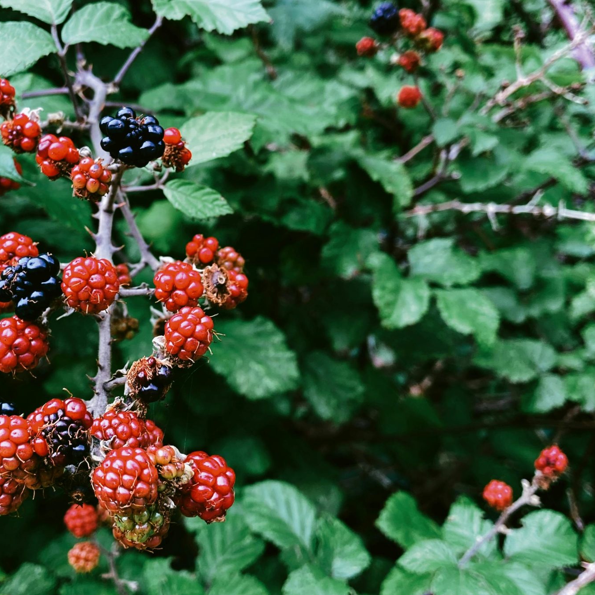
[INFO] the red unripe blackberry at pixel x=125, y=480 grip opening: 0.015 m.
